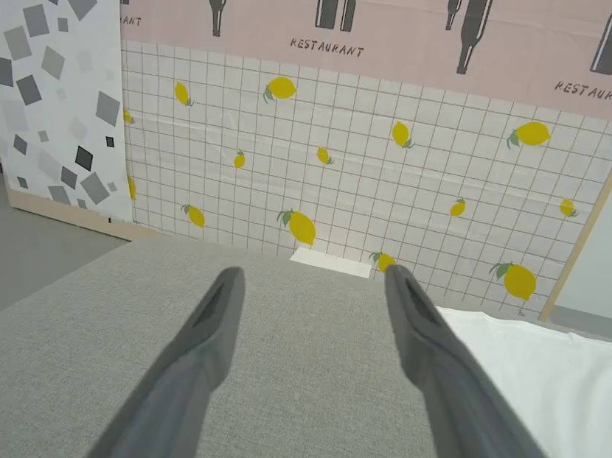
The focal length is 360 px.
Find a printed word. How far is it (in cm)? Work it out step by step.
Pixel: (314, 45)
Endpoints: (291, 41), (361, 52)
Size in pixels = sqrt((361 - 291)^2 + (52 - 41)^2) = 71 px
Actual size ≈ 16.9 cm
Distance = focal length * actual size / size in pixels = 360 * 16.9 / 71 = 85.7 cm
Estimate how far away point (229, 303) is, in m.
0.098
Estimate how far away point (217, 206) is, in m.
1.098
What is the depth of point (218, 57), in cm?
91.0
